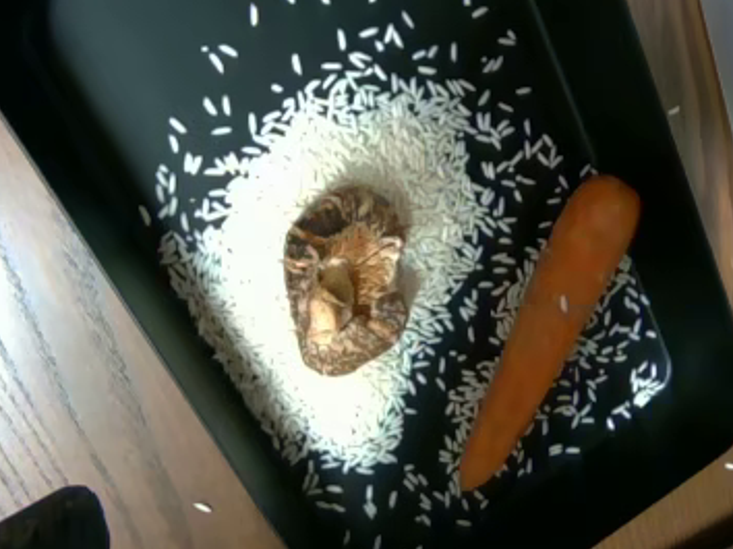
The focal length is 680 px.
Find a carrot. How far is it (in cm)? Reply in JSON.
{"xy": [582, 251], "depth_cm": 25.2}
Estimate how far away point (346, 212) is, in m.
0.23
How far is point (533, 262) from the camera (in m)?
0.27
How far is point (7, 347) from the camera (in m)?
0.22
